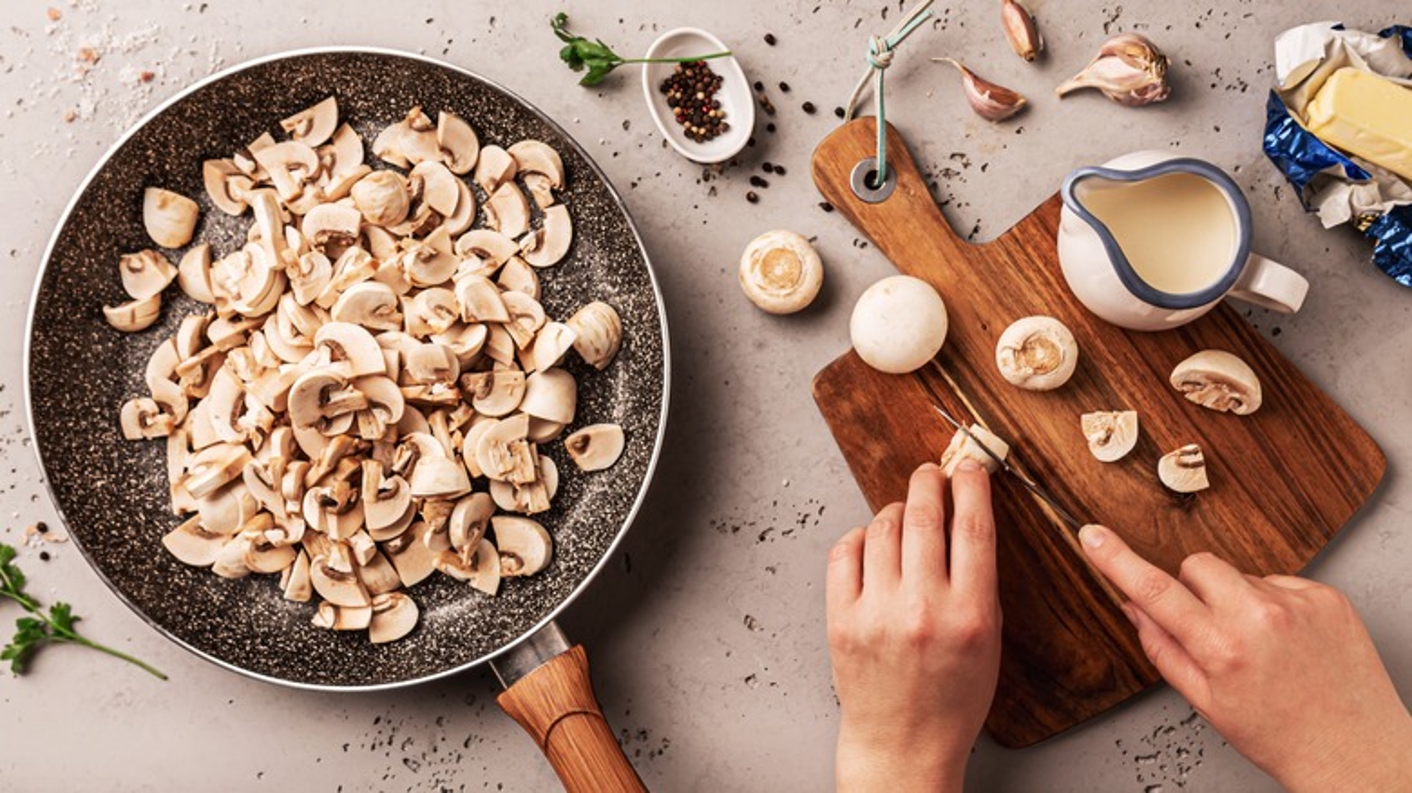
Prompt: For this image, determine the depth of the white ceramic bowl at (726, 95). [cm] No need to be exact. Say it as you would aloud.
Response: Sixty-two centimetres

Prompt: Would the parsley sprig at (603, 55) be more than 90 centimetres from the camera in this shot? Write 1 for yes and 0 for no.
Response: 0

Prompt: i need the depth for the frying pan at (134, 471)
[cm] No need to be exact. Say it as you would aloud.
Response: Sixty-one centimetres

Prompt: In this picture, how far from the camera is the pile of sliced mushrooms at (364, 364)? [cm] No need to be exact. Say it as you would aloud.
Response: Fifty-seven centimetres

Prompt: Measure the pile of sliced mushrooms at (364, 364) to the frying pan at (134, 471), straight line. [cm] No need to be exact. Say it as you would aloud.
Response: Thirteen centimetres

Prompt: The white creamer pitcher at (1164, 243) is how far from the camera? [cm] No need to be exact. Say it as you would aloud.
Response: Fifty-five centimetres

Prompt: Give the 3D distance separating pixel (1358, 401) and the white ceramic bowl at (726, 95). [cm] No need to be exact. Say it as you would aloud.
Response: Thirty-one centimetres

Prompt: how far apart the garlic clove at (1125, 71) and the parsley sprig at (603, 55)
[cm] No need to be exact. Say it as you would aloud.
Response: Twenty-three centimetres

